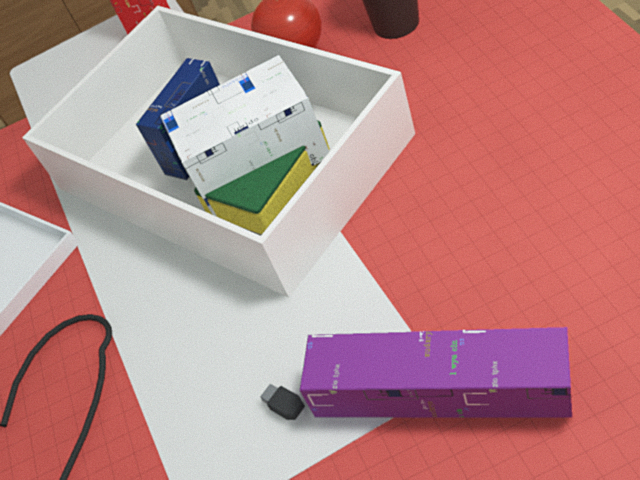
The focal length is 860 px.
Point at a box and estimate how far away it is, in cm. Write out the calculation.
Position in the image: (244, 126)
Edge pixels: (185, 167), (309, 103)
Apparent span = sqrt((309 - 185)^2 + (167 - 103)^2) = 140 px
True span ≈ 11.8 cm
Depth = focal length * true span / apparent span = 860 * 11.8 / 140 = 72.5 cm
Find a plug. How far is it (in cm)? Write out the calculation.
Position in the image: (282, 402)
Edge pixels: (264, 390), (300, 412)
Apparent span = sqrt((300 - 264)^2 + (412 - 390)^2) = 42 px
True span ≈ 3.3 cm
Depth = focal length * true span / apparent span = 860 * 3.3 / 42 = 67.6 cm
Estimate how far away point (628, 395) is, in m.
0.59
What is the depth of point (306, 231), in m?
0.70
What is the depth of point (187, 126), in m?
0.75
